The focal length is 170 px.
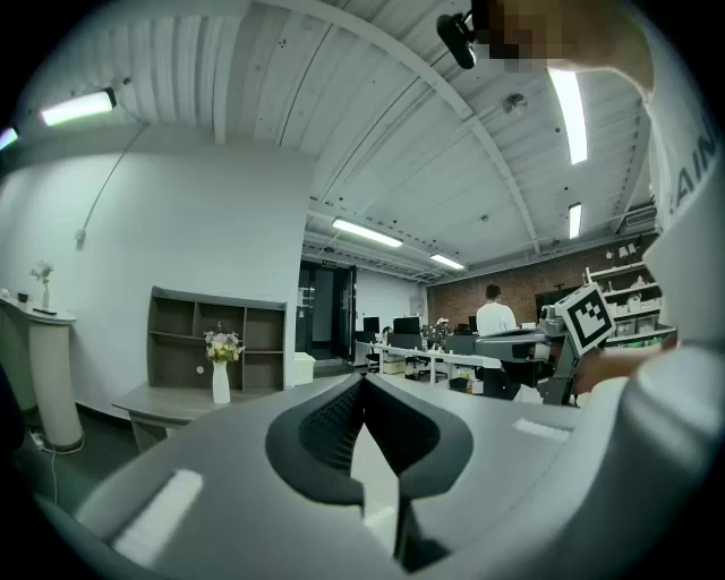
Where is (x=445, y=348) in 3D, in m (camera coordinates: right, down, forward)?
(1.105, 0.772, 2.042)

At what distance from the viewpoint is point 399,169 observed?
5.522 feet

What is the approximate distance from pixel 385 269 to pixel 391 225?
5.914 ft

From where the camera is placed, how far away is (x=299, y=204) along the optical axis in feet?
4.362

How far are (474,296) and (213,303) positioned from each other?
5379mm

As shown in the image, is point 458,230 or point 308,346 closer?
point 458,230

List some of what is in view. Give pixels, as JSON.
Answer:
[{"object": "desk", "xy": [160, 400]}]

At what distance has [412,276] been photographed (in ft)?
16.361

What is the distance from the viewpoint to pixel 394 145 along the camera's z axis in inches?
54.38

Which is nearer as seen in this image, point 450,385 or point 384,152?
point 384,152

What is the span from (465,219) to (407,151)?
167.7cm

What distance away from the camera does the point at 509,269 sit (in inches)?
142.90

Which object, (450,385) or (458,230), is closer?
(450,385)

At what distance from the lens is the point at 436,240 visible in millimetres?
3309

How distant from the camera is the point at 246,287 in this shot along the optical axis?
102.7cm

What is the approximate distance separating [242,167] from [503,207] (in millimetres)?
3353

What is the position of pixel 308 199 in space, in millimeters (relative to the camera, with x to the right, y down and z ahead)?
(-468, -799, 1384)

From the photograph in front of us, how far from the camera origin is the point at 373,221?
2756mm
